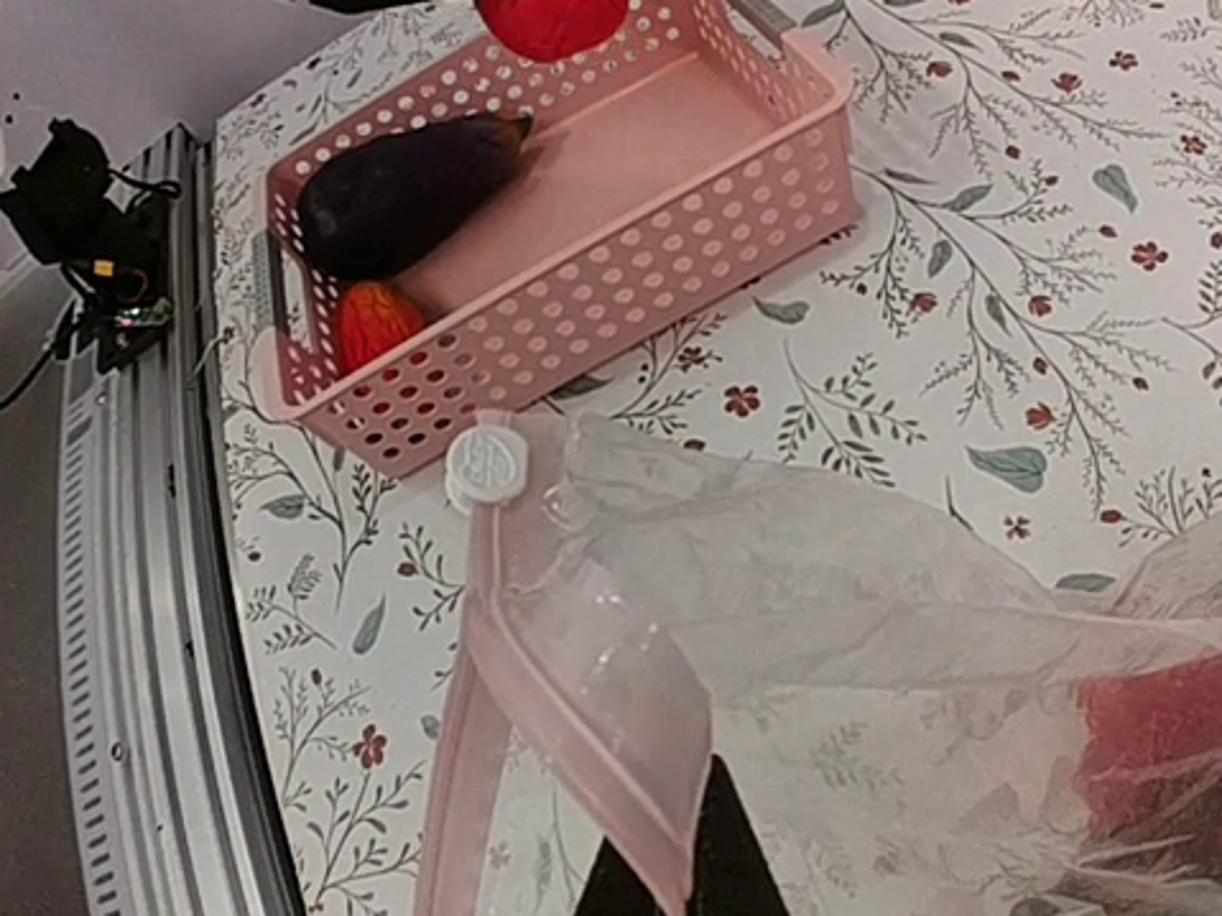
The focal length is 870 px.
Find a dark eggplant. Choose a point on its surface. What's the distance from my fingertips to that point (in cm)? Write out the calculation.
Where the fingertips would meet: at (678, 785), depth: about 9.3 cm
Dark eggplant: at (394, 195), depth: about 45.8 cm
Ahead = object depth - fingertip depth = 45.8 - 9.3 = 36.5 cm
Right of the fingertips: about -15.1 cm
Down from the fingertips: about -13.2 cm
Total distance = sqrt(ahead^2 + right^2 + down^2) = sqrt(36.5^2 + (-15.1)^2 + (-13.2)^2) = 41.6 cm
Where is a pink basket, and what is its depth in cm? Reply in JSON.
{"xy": [710, 205], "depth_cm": 36.6}
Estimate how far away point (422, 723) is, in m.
0.34
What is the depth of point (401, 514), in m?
0.41
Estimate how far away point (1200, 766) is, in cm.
22.3
